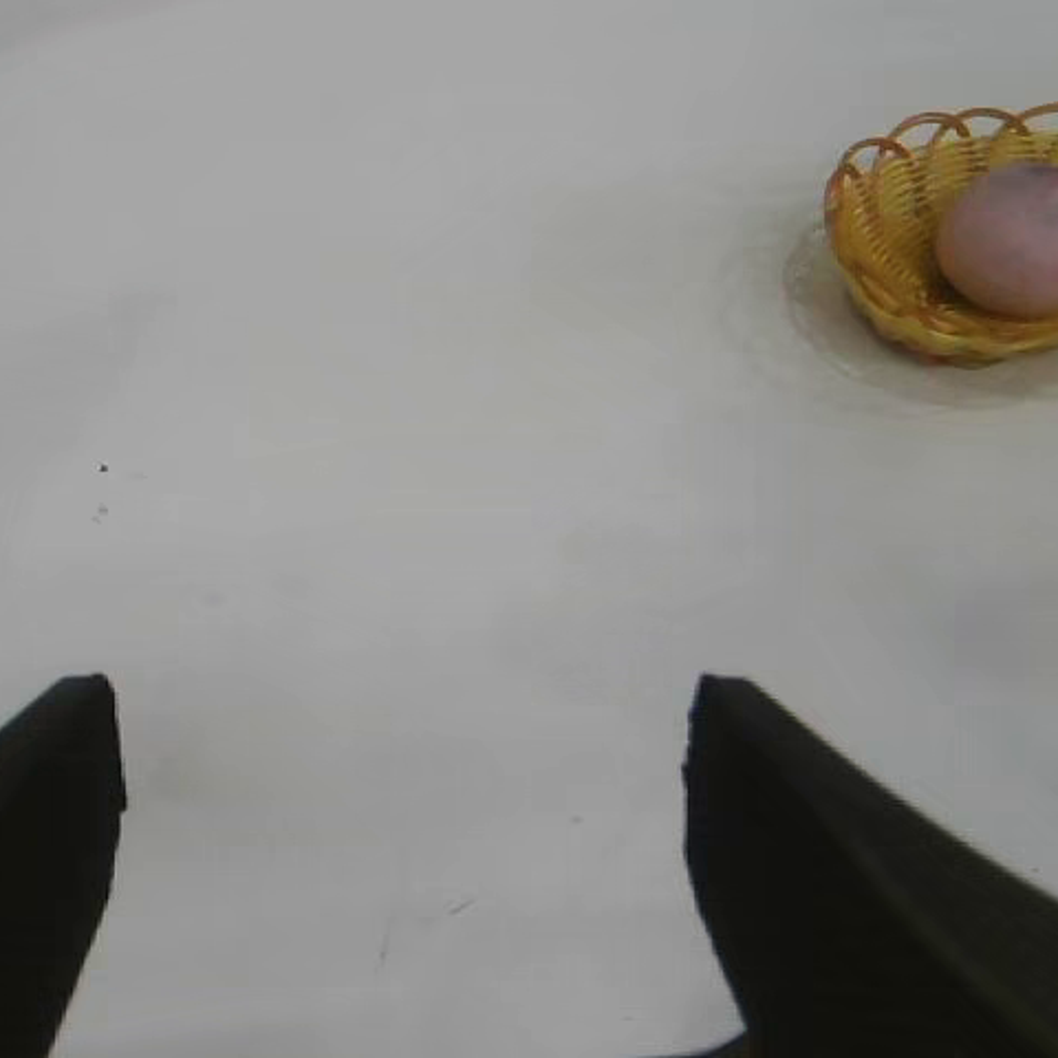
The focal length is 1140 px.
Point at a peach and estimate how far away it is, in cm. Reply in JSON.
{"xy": [1021, 236], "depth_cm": 42.9}
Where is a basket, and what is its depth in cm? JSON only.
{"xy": [887, 265], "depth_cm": 46.4}
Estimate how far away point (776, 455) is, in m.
0.43
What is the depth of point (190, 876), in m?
0.35
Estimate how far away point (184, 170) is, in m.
0.55
